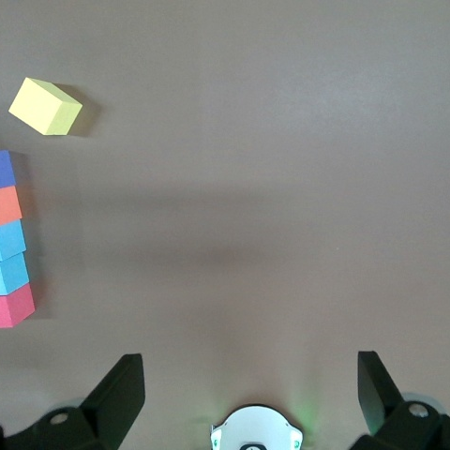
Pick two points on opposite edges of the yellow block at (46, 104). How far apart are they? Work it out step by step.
Physical span ~ 7.4 cm
Opposite edges: (34, 127), (56, 87)
Span in the image = sqrt((56 - 34)**2 + (127 - 87)**2) = 46 px
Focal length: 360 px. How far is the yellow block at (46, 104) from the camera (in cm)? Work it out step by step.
Depth = focal length * physical span / span in the image = 360 * 7.4 / 46 = 57.9 cm
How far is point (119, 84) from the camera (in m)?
0.59
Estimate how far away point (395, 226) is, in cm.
64.6
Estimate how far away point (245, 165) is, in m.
0.62
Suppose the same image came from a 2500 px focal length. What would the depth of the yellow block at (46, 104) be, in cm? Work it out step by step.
Depth = focal length * physical span / span in the image = 2500 * 7.4 / 46 = 402.2 cm
